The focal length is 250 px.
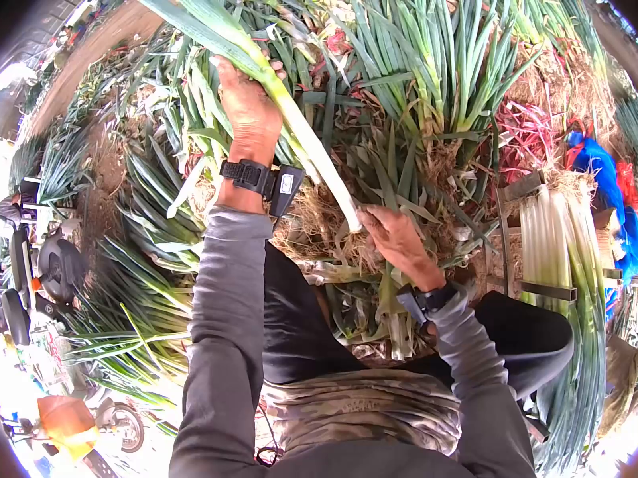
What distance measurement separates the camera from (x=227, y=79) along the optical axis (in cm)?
24.3

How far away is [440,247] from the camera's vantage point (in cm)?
67.3

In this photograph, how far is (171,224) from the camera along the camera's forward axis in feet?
2.591

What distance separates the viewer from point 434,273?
1.118 ft

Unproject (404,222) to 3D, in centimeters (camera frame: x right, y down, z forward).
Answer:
(13.1, -2.5, 36.1)

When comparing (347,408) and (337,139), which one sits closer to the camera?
(347,408)

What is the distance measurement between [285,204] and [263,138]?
9.2cm

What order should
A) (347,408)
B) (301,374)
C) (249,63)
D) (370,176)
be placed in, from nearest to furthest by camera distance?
(249,63)
(347,408)
(301,374)
(370,176)

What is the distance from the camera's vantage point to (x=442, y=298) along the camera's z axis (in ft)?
1.079

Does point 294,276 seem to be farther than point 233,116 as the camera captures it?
Yes

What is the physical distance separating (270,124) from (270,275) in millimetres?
217

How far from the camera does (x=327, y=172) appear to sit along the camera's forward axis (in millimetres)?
376

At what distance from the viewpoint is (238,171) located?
0.923ft

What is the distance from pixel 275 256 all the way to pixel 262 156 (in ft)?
0.500

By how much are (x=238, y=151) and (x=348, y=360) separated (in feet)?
1.398

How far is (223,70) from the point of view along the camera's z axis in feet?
0.791

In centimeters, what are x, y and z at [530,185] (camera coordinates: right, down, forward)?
(50.0, -13.4, 41.2)

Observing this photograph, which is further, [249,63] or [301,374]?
[301,374]

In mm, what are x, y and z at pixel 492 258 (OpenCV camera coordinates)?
(587, 63, 677)

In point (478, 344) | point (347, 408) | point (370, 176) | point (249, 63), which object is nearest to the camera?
point (249, 63)

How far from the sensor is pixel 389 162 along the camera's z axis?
2.201ft

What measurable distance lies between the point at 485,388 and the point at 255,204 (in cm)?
41.1

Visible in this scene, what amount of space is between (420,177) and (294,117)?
0.482 m
